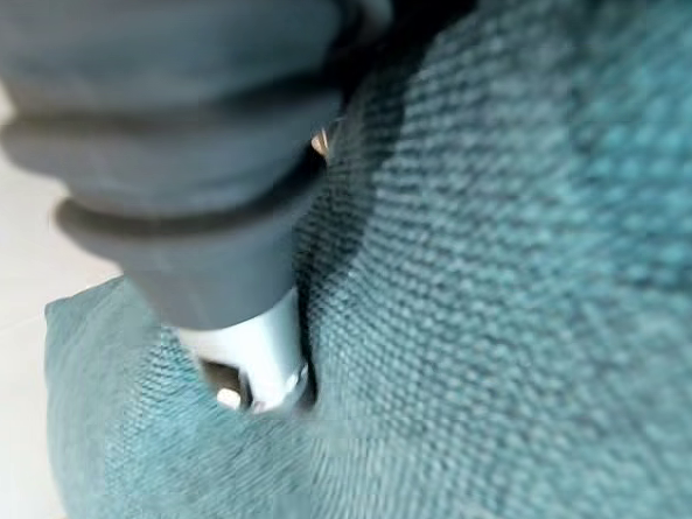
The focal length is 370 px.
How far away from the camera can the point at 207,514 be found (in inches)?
3.84

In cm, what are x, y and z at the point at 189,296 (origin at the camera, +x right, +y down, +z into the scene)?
(-3.1, 0.7, 7.1)

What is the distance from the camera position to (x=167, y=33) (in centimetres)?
4.2

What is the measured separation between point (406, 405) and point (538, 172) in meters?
0.044

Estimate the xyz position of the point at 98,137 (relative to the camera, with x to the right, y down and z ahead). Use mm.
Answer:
(-31, -15, 46)

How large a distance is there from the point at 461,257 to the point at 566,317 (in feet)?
0.054

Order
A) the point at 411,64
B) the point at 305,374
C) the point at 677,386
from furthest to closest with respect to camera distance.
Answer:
1. the point at 305,374
2. the point at 411,64
3. the point at 677,386

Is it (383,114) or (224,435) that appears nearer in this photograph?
(383,114)

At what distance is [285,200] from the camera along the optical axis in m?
0.062

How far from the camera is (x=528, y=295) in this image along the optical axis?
0.053 meters

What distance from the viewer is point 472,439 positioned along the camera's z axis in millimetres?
58

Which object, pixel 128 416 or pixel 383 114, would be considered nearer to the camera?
pixel 383 114

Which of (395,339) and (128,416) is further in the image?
(128,416)

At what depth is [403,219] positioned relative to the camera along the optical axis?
6.7 cm

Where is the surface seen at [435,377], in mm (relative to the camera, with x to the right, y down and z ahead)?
(15, 20, 62)

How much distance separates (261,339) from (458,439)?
0.043 metres

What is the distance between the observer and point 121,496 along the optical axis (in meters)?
0.109

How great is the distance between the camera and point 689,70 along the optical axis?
1.57 inches

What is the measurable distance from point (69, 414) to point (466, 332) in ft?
0.523

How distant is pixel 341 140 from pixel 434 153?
24mm

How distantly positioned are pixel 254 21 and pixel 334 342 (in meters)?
0.059

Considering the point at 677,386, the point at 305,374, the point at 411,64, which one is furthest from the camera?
the point at 305,374

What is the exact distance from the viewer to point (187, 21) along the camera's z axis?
42 mm
